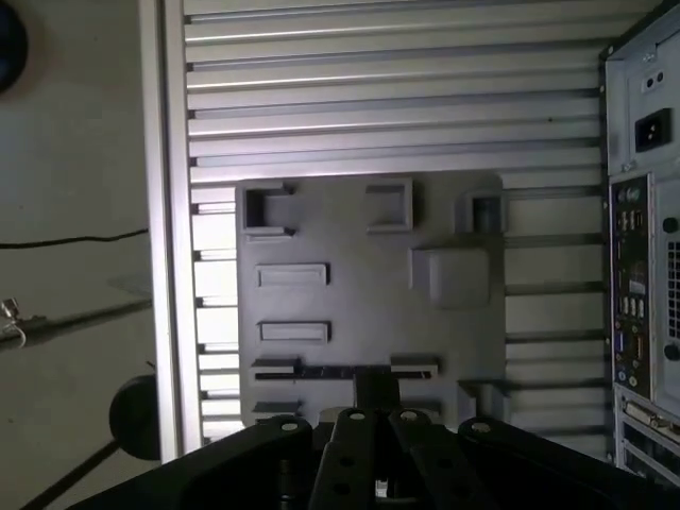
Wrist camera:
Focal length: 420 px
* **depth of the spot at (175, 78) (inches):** 14
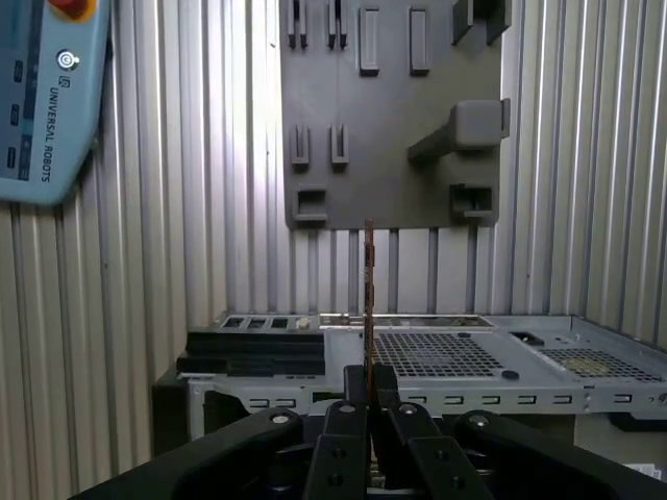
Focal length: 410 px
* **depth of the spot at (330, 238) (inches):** 16
